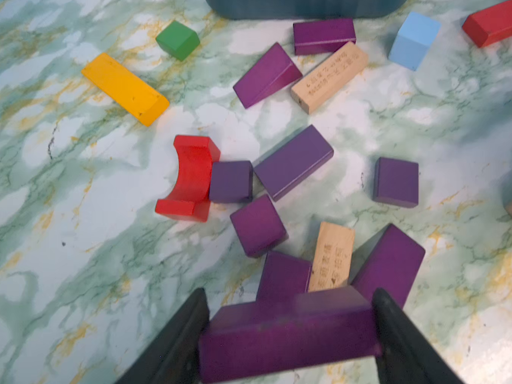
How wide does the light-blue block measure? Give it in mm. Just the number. 29
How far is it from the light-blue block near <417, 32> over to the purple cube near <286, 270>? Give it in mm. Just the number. 212
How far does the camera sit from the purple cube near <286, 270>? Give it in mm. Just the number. 162
